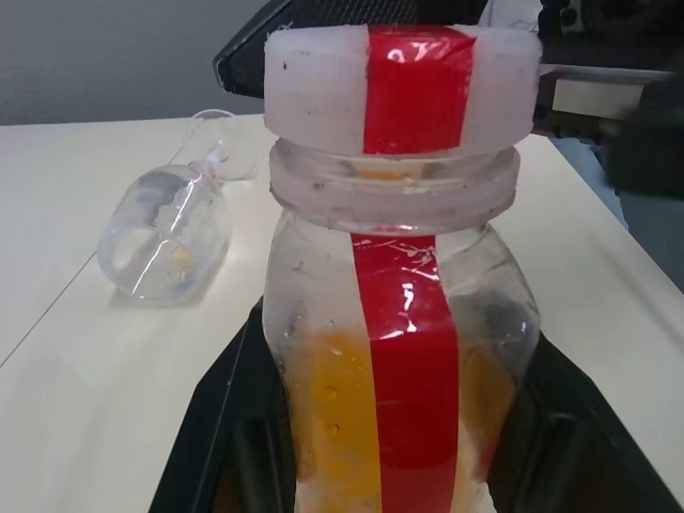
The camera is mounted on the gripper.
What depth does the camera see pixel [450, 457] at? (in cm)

6.3

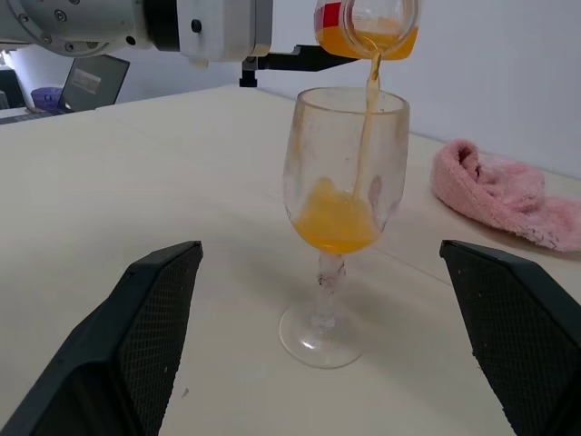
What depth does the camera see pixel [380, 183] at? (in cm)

18.6

